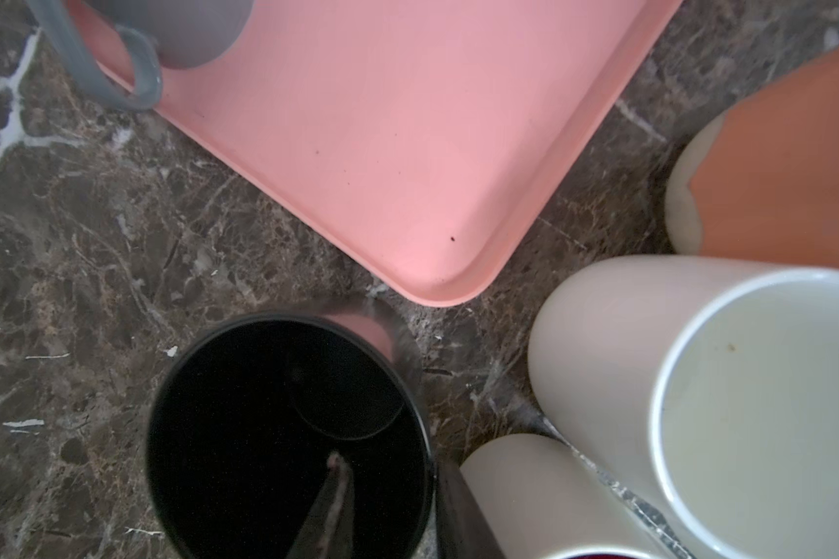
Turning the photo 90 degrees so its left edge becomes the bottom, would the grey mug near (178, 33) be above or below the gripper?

below

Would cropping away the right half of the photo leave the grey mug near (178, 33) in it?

yes

